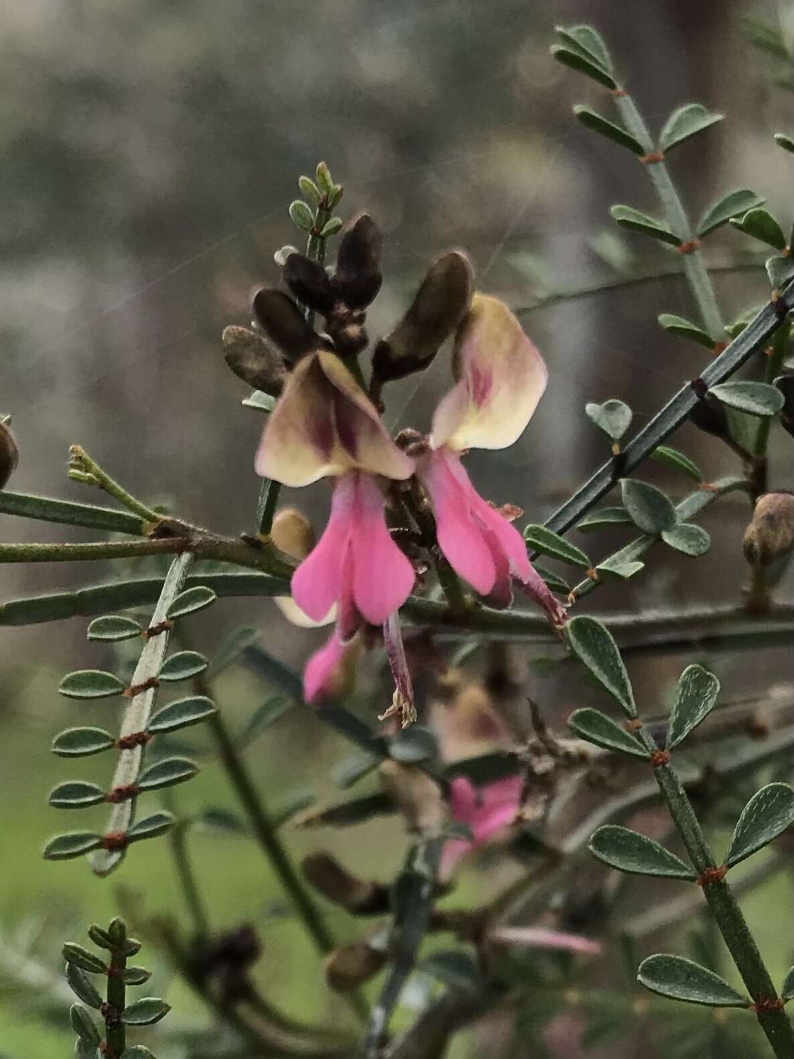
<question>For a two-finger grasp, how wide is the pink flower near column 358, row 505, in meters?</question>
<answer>The pink flower near column 358, row 505 is roughly 0.007 m across.</answer>
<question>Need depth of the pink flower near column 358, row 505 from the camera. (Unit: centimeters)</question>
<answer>Relative to the camera, the pink flower near column 358, row 505 sits at a depth of 7.4 cm.</answer>
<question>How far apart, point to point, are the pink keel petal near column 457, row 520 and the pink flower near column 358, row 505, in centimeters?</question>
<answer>In the real scene, the pink keel petal near column 457, row 520 and the pink flower near column 358, row 505 are separated by 0.5 cm, point to point.</answer>
